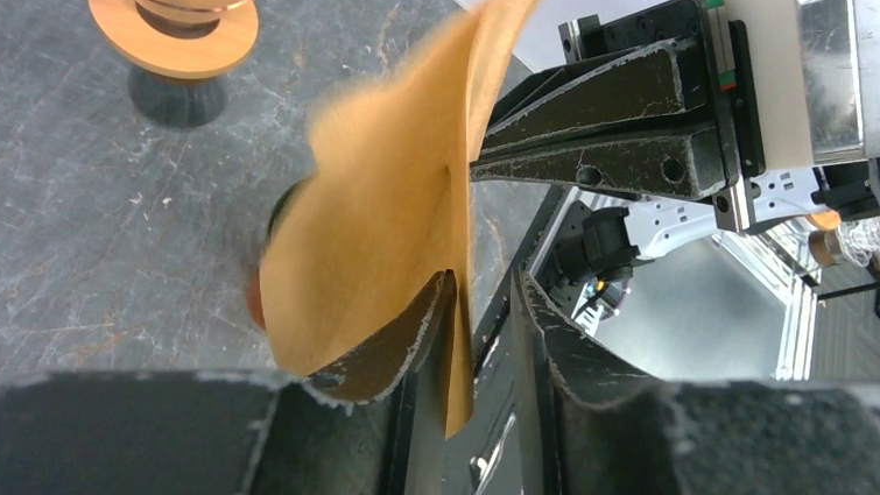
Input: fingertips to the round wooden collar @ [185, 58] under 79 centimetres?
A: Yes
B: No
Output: A: Yes
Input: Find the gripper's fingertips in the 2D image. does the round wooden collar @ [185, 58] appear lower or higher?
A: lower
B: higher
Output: B: higher
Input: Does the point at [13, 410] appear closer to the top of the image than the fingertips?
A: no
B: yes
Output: A: no
